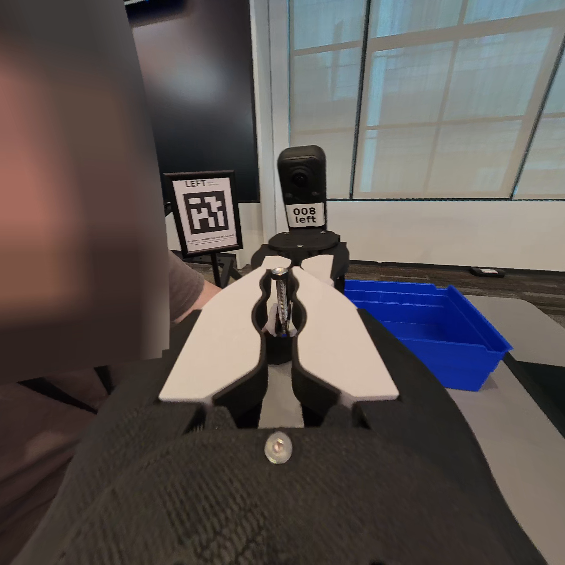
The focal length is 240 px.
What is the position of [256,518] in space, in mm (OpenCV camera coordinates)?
(-4, 41, 41)

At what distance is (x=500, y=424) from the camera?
0.340 metres

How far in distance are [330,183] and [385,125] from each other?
0.744 meters

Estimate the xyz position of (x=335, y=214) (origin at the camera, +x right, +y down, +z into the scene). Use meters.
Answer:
(0.626, -0.800, 2.807)

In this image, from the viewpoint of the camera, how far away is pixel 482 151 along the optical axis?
2304 mm

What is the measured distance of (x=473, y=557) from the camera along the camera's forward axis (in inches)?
1.47

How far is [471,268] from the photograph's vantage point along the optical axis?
8.677ft

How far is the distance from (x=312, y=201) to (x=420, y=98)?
9.600 feet

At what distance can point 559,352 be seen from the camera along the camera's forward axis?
46.5 centimetres

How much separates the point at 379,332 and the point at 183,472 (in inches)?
2.72

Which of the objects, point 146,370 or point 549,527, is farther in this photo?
point 549,527

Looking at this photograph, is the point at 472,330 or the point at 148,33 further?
the point at 148,33

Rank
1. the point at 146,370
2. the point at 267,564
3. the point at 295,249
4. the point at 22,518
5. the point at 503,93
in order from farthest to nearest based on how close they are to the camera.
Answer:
1. the point at 503,93
2. the point at 22,518
3. the point at 295,249
4. the point at 146,370
5. the point at 267,564

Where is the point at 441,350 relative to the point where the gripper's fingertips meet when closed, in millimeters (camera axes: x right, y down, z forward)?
(242, 110, 214)

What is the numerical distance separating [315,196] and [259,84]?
2.579 m

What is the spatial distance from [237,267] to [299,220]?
107.88 inches

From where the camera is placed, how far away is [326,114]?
8.177ft

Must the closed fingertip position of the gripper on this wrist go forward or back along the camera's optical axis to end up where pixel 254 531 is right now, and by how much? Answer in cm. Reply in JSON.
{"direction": "back", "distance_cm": 10.6}

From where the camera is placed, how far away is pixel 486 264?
2.623 m

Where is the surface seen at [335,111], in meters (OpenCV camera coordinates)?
(0.546, -1.772, 2.464)

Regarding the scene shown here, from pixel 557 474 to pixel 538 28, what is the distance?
3.301m

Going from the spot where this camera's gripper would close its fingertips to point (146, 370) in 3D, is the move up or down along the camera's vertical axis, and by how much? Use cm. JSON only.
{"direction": "down", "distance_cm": 3.3}

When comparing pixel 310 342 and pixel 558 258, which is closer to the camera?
pixel 310 342

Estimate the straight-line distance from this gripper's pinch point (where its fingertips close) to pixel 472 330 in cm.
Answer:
44.7

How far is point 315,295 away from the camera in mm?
104

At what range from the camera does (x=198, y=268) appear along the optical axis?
298.3 centimetres

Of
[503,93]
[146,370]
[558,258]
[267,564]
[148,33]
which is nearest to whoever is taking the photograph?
[267,564]
